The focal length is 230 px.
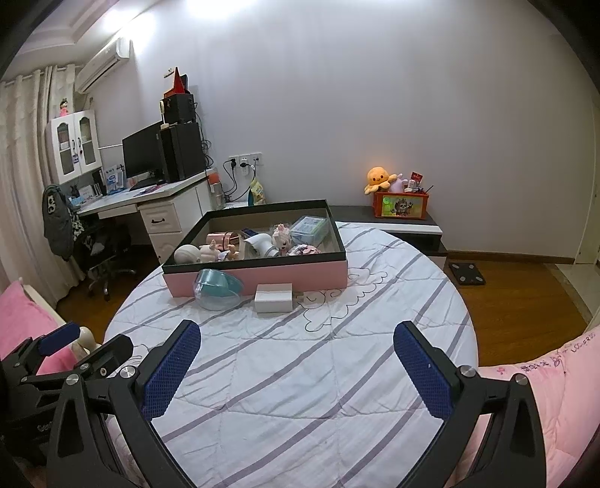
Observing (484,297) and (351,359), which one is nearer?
(351,359)

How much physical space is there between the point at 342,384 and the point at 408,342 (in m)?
0.14

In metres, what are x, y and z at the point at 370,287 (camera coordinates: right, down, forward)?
(0.109, 0.043, 0.320)

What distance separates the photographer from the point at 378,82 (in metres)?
1.04

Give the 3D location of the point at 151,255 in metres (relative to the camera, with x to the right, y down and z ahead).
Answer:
(-1.439, -0.022, 2.006)

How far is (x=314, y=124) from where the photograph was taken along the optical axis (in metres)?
1.27

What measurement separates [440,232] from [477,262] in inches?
30.99

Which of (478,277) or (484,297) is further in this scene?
(478,277)

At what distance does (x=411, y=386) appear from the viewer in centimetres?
18.0

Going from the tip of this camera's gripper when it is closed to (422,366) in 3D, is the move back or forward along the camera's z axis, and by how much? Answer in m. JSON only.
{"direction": "back", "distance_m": 0.054}

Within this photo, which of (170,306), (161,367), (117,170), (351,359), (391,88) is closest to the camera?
(161,367)

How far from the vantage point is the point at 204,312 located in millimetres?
304

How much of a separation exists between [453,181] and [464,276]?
2.167 feet

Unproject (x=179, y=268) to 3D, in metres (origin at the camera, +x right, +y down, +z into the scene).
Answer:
(-0.173, 0.017, 0.317)

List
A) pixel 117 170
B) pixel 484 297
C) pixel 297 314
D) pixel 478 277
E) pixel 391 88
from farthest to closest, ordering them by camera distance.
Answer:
pixel 117 170 > pixel 478 277 > pixel 484 297 > pixel 391 88 > pixel 297 314

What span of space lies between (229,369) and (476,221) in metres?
1.85

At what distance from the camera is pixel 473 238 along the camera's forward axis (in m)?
1.40

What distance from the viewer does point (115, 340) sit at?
0.370 ft

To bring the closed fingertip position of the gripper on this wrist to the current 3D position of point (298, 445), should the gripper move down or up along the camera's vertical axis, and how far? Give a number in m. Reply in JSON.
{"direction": "down", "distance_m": 0.122}

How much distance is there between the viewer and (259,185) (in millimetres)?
1480

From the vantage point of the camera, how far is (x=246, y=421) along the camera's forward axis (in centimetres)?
17.1

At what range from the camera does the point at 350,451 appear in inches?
5.42

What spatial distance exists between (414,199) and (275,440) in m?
1.34

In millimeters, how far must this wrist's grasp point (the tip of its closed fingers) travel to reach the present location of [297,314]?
168

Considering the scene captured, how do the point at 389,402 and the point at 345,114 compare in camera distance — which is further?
the point at 345,114

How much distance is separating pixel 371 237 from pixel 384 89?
122.4cm

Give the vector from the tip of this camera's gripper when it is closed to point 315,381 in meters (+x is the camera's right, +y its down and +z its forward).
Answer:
(0.020, 0.086, 0.077)
